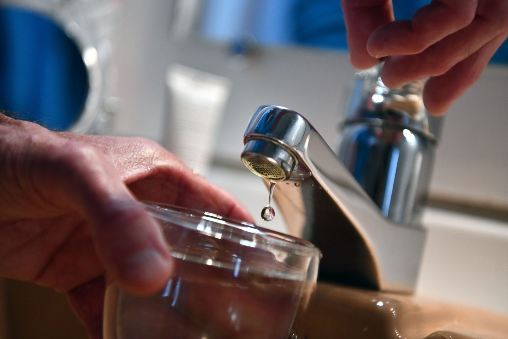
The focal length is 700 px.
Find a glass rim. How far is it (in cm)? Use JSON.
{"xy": [231, 225], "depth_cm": 28.0}
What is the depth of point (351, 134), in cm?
41.7
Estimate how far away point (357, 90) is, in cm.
41.7
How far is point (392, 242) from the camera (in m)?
0.391
